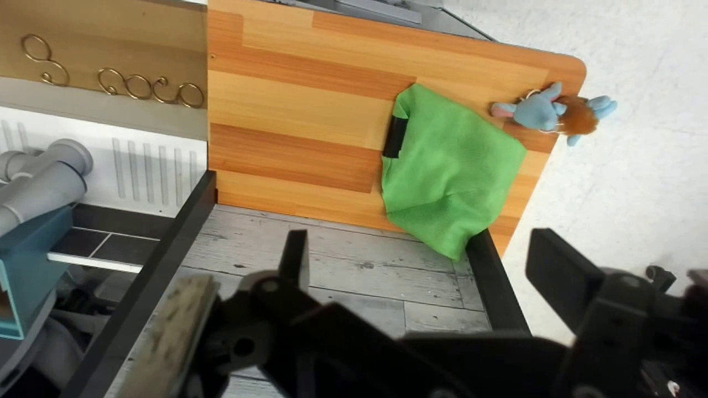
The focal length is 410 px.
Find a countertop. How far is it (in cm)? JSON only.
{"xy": [298, 111], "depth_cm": 49.4}
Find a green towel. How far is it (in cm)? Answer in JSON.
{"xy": [450, 166], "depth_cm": 53.2}
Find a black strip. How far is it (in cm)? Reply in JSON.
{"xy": [395, 137], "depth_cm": 50.0}
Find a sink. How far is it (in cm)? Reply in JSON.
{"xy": [103, 163], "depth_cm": 52.8}
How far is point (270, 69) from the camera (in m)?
0.469
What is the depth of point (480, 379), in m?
0.082
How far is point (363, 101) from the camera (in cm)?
48.7
